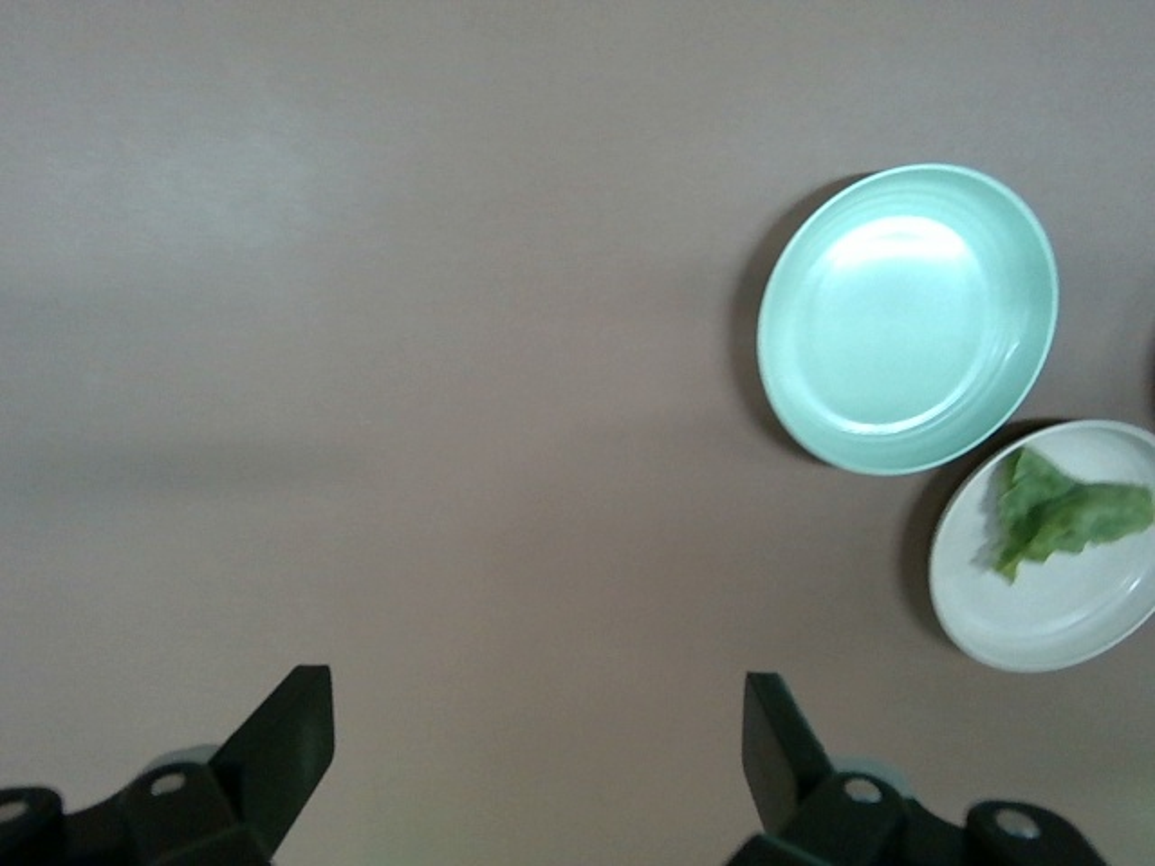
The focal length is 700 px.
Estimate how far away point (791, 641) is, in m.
0.538
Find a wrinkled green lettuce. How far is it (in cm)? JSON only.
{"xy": [1053, 513], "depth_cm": 49.4}
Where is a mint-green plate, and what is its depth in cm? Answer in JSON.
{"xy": [908, 314], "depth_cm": 46.6}
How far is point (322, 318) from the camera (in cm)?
44.2
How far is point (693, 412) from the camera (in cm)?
48.0
